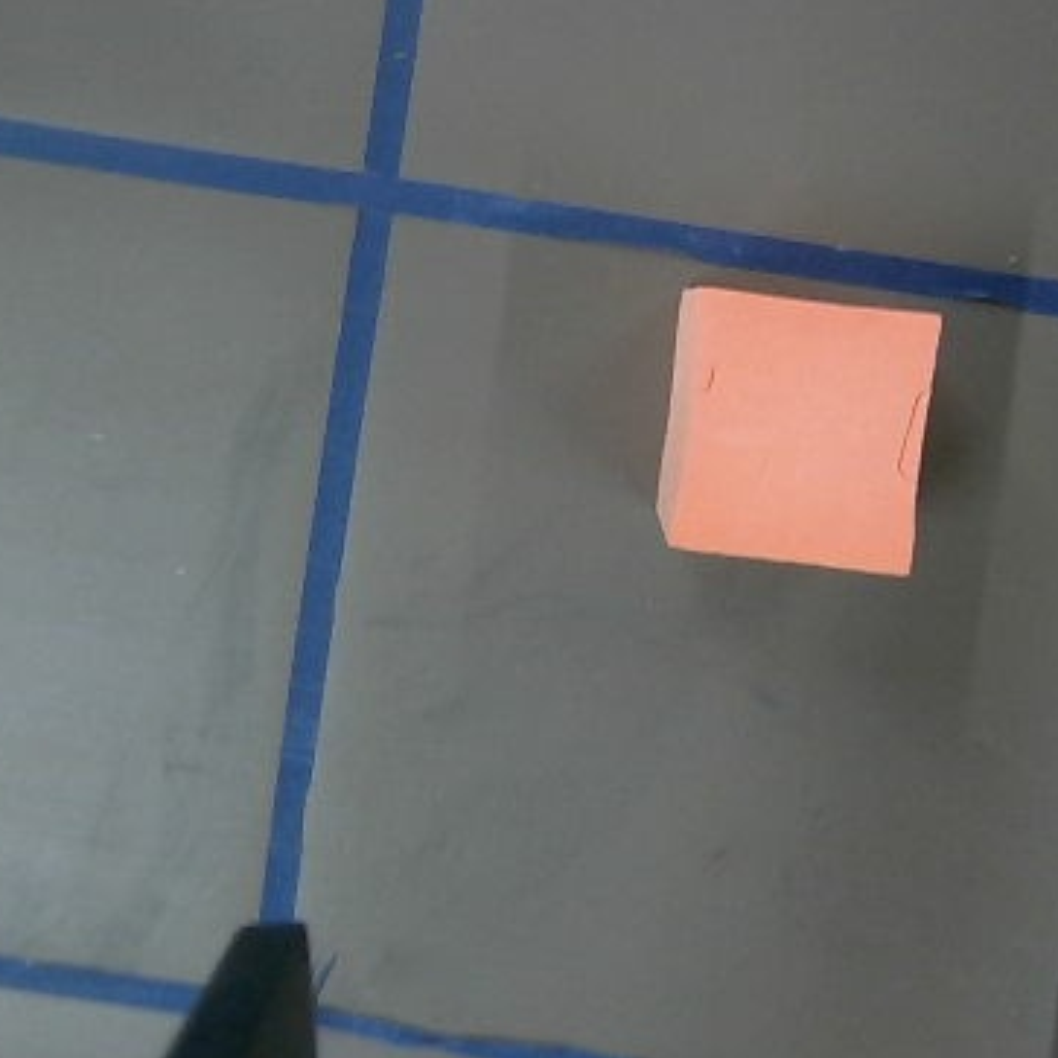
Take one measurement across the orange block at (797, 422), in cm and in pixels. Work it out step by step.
Real span ≈ 6.2 cm
Opposite edges: (781, 560), (813, 297)
Span in pixels = √((813 − 781)² + (560 − 297)²) = 265 px
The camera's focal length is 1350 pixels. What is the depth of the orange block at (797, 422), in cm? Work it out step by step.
Distance from the camera = focal length × real span / span in pixels = 1350 × 6.2 / 265 = 31.6 cm
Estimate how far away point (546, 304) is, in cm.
37.3
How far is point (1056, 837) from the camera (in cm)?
39.0
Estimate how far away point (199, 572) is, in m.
0.381
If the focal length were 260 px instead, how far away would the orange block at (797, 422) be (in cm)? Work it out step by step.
Distance from the camera = focal length × real span / span in pixels = 260 × 6.2 / 265 = 6.1 cm
